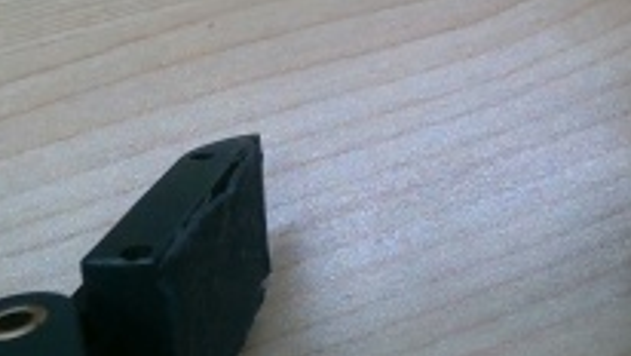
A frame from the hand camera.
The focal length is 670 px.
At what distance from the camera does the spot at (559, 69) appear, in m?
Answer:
About 0.118 m.
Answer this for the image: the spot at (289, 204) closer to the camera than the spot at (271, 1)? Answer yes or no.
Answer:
Yes.
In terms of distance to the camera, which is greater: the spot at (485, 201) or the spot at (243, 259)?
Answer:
The spot at (485, 201).
